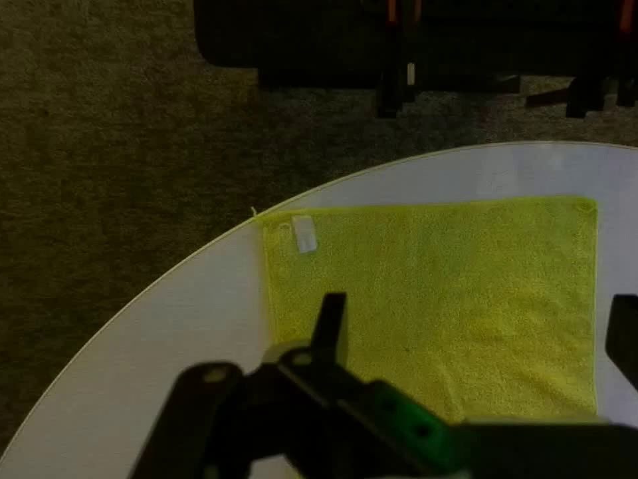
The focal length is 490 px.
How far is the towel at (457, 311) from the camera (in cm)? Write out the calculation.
True span: about 36.1 cm
Edge pixels: (272, 320), (594, 305)
Apparent span = sqrt((594 - 272)^2 + (320 - 305)^2) = 322 px
Distance from the camera = focal length * true span / apparent span = 490 * 36.1 / 322 = 54.9 cm
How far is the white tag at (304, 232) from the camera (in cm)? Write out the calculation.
True span: about 3.7 cm
Edge pixels: (301, 216), (309, 250)
Apparent span = sqrt((309 - 301)^2 + (250 - 216)^2) = 35 px
Distance from the camera = focal length * true span / apparent span = 490 * 3.7 / 35 = 51.8 cm
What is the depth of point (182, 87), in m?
1.15
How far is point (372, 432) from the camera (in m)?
0.08
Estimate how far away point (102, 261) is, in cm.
120.6
